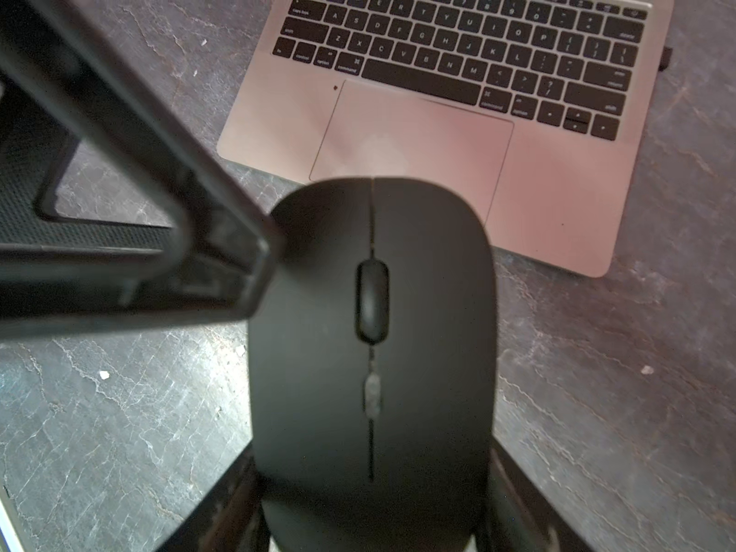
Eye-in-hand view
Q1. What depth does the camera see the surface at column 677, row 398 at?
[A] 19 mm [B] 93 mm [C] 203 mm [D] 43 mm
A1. [C] 203 mm

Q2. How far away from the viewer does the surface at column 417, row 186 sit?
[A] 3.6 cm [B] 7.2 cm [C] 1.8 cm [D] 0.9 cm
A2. [B] 7.2 cm

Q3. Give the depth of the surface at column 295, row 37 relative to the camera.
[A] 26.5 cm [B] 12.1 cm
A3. [A] 26.5 cm

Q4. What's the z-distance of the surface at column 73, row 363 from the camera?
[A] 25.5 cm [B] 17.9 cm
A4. [A] 25.5 cm

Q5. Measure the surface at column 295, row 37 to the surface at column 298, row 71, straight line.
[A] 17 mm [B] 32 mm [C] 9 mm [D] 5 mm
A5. [B] 32 mm

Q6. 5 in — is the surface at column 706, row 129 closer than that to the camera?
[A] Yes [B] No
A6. [B] No

